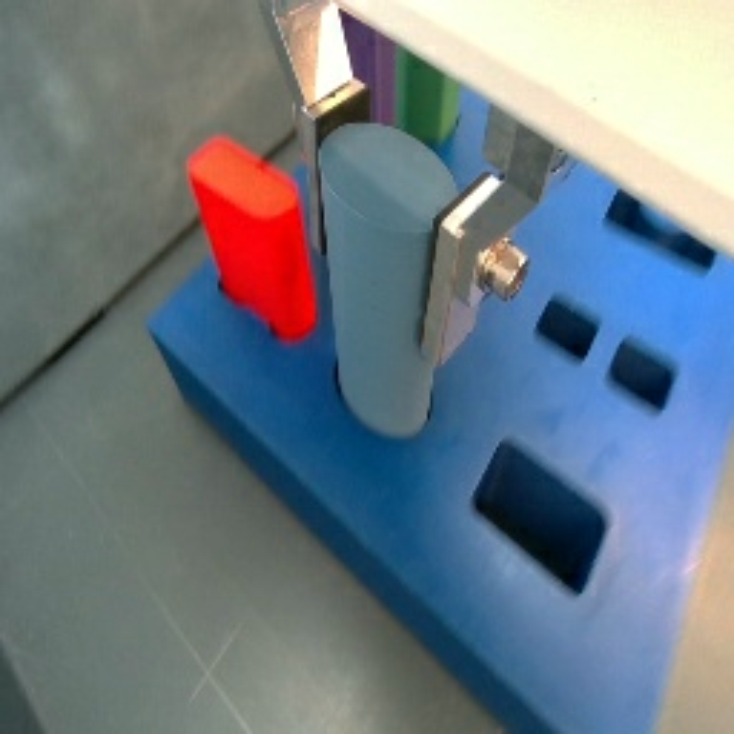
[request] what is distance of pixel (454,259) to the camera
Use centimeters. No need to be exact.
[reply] 12 centimeters.
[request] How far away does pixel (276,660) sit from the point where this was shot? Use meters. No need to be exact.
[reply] 0.19 meters.
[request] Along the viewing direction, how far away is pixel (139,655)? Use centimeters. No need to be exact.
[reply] 19 centimeters.
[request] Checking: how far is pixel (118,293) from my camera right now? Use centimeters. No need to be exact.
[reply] 29 centimeters.
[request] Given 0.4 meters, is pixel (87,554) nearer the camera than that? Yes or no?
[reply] Yes.
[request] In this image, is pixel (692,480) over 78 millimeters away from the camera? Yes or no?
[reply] Yes.
